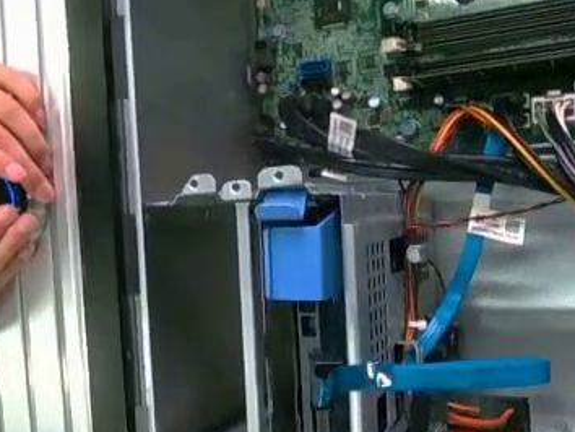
1. Along the viewing direction, how far away is the point at (276, 177) in centimeters? Roughly is fine.
around 23 cm
2. Along the viewing direction, how far away is the point at (465, 132) in centimeters? Roughly is fine.
around 32 cm
3. Along the viewing direction, how far away is the point at (103, 246) in centimeters? Roughly is fine.
around 25 cm
